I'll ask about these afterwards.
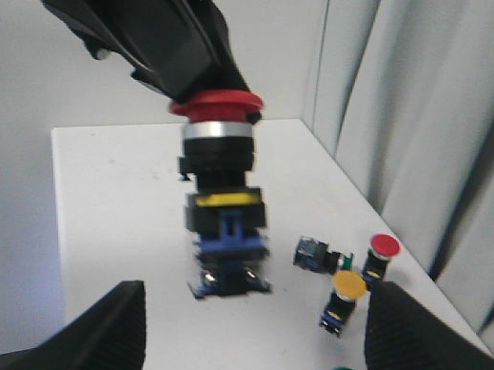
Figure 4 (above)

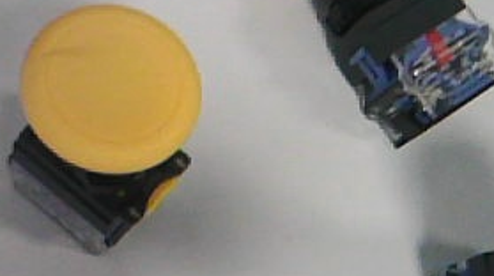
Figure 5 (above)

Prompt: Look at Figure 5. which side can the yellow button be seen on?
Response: Left

